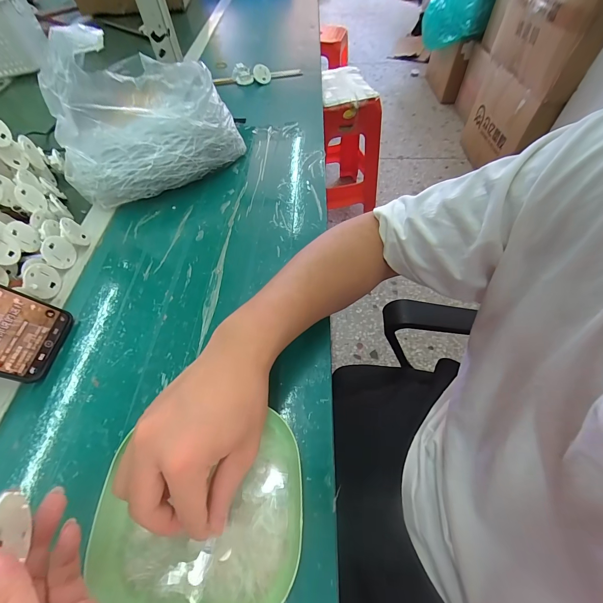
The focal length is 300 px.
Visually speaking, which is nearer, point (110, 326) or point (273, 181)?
point (110, 326)

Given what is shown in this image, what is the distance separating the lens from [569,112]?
53.54 inches

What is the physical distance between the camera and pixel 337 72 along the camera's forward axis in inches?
53.49

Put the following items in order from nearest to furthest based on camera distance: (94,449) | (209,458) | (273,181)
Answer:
(209,458) < (94,449) < (273,181)

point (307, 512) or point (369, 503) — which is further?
point (369, 503)

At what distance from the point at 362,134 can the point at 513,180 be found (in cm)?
125.0

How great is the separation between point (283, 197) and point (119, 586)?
0.435 metres

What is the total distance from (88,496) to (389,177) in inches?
76.50

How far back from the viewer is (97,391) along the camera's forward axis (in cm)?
28.8

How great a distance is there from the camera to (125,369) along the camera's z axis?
0.982 ft

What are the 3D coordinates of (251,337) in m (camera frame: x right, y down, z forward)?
(-0.037, 0.027, 0.226)

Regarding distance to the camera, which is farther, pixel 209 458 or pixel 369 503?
pixel 369 503

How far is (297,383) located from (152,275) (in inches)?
8.79

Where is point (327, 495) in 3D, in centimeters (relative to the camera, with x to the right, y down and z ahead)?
(2.1, 15.5, 24.0)

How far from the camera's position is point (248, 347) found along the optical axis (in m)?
0.221

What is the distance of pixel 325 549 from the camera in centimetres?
22.2

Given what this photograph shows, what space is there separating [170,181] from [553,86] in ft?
5.842

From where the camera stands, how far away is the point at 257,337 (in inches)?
8.93

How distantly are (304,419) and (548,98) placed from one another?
1874mm

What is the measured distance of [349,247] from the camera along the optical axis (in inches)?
11.82

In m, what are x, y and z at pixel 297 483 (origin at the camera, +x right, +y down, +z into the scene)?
(-0.003, 0.142, 0.235)

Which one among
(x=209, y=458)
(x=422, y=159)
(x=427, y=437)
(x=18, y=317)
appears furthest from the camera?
(x=422, y=159)

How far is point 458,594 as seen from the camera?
0.318 metres
